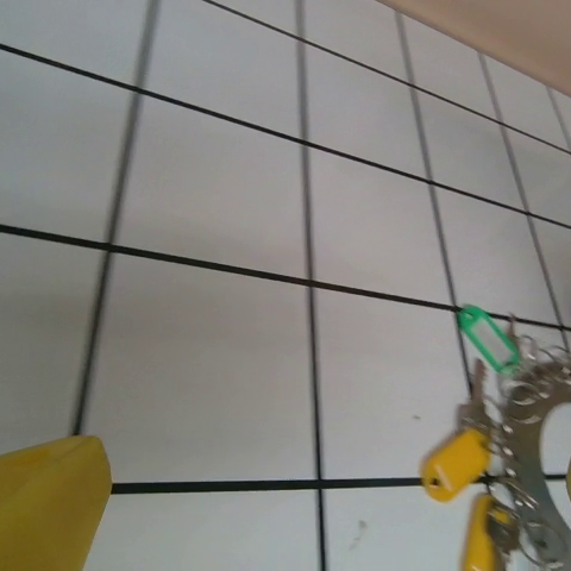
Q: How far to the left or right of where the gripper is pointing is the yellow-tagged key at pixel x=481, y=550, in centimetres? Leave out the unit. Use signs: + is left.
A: -7.1
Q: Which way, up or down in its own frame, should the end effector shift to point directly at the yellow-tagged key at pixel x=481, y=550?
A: down
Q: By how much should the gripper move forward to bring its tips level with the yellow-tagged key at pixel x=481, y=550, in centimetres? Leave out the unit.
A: 7.9
